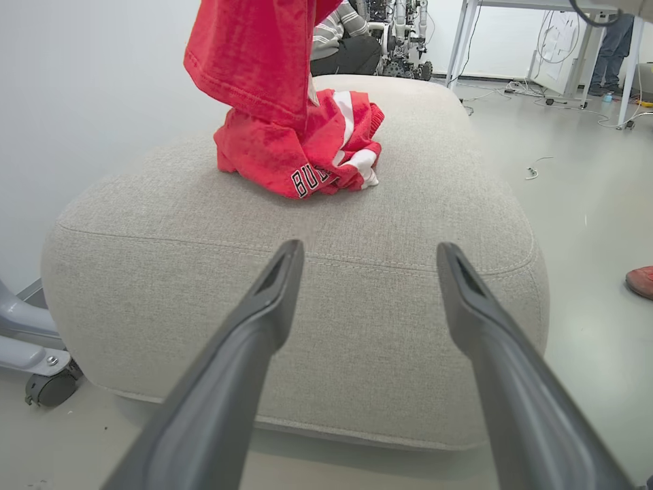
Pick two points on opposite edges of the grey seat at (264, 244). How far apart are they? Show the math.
Physical size ≈ 49.2 cm
Edges: (59, 218), (547, 282)
Size in the image = √((547 − 59)² + (282 − 218)²) = 492 px
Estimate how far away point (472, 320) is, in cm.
7.8
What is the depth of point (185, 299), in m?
0.30
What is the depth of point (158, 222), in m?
0.32
